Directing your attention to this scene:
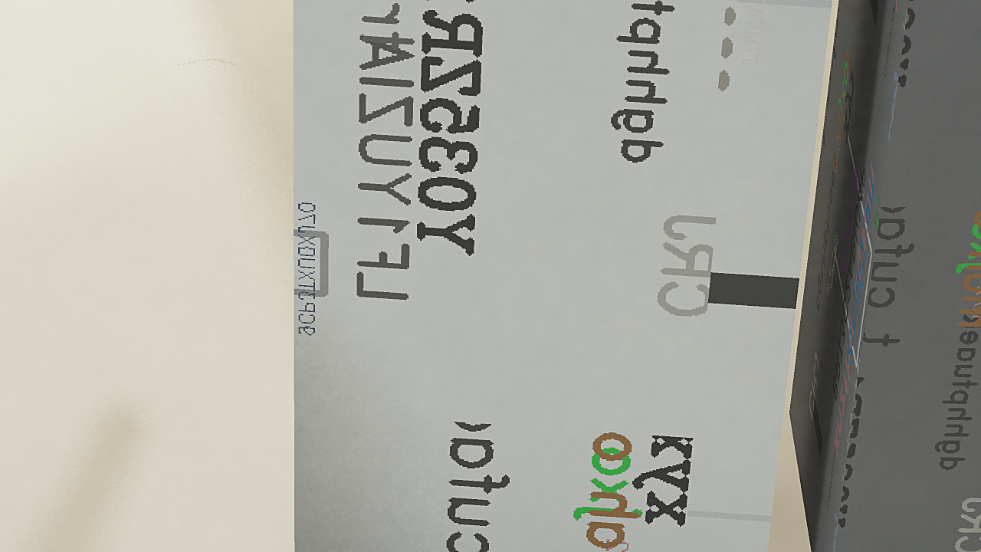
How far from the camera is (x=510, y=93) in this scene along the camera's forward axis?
57.7cm

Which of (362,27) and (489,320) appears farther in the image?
(489,320)

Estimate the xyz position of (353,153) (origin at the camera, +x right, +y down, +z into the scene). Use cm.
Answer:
(-2.5, -2.2, 58.7)

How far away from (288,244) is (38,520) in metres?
0.108

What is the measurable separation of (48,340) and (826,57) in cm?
22.1

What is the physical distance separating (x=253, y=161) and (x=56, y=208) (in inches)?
1.95

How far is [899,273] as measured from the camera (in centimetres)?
59.0

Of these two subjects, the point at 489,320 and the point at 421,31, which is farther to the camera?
the point at 489,320

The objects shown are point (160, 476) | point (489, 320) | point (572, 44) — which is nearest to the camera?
point (572, 44)

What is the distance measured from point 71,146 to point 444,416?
0.181m

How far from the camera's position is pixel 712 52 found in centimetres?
56.9

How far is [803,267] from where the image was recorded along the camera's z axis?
74.2 centimetres

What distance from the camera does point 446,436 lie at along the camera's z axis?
0.627 m

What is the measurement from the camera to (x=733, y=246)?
1.951 feet

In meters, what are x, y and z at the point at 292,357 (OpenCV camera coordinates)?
(-0.044, 0.018, 0.709)

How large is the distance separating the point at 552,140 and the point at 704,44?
0.035 metres

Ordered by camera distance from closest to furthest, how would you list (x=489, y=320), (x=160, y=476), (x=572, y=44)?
1. (x=572, y=44)
2. (x=489, y=320)
3. (x=160, y=476)

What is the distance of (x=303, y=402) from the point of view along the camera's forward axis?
0.624 meters

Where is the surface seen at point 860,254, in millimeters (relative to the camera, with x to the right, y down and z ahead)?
(70, -4, 603)

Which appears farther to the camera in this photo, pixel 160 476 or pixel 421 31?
pixel 160 476

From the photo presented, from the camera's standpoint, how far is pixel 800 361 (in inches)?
26.83

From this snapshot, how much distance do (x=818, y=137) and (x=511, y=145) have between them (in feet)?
0.702

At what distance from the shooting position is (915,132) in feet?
1.871
